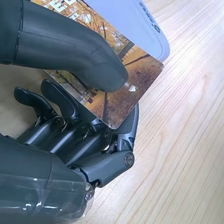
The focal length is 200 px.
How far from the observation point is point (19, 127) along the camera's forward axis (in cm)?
16.7

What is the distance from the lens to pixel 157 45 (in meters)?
0.261

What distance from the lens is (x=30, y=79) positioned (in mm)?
179

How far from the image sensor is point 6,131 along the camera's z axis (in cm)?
16.2

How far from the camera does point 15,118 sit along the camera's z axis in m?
0.167

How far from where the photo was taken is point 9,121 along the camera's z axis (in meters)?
0.165
